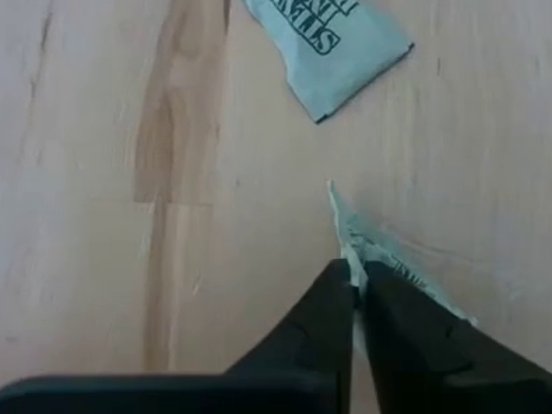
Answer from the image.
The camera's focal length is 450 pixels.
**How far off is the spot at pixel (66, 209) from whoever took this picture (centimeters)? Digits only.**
12.9

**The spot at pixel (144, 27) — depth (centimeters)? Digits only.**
13.4

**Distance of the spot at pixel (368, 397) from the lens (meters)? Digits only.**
0.107

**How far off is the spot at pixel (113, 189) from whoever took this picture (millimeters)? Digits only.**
128

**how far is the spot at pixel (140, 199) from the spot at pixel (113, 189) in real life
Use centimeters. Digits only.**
0.8

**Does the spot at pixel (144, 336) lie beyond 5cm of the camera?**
Yes.

